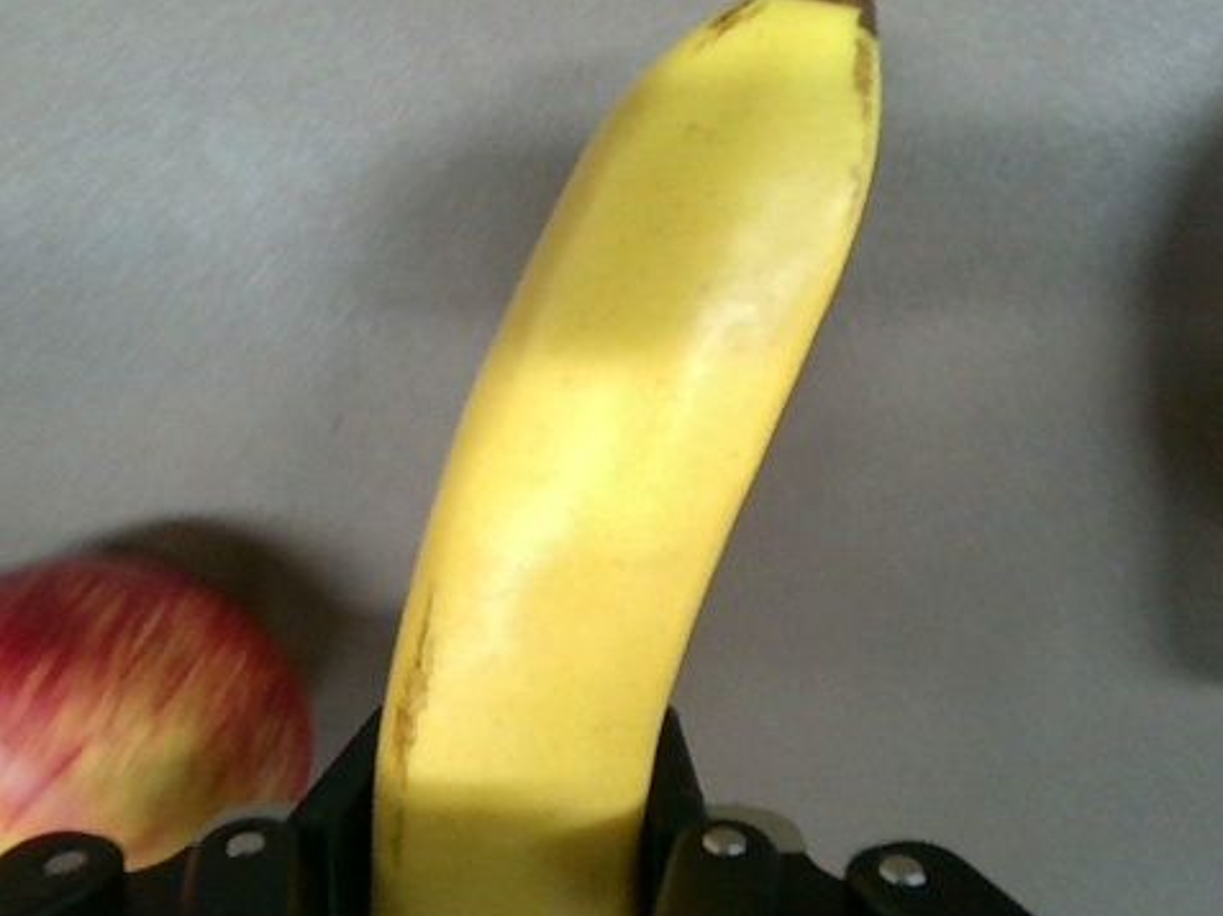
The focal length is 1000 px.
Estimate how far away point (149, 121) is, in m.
0.169
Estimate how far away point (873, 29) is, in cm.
11.2
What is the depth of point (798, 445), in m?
0.181
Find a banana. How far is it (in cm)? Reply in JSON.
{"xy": [685, 265], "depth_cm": 10.7}
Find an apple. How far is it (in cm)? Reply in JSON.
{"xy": [80, 691], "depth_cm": 13.3}
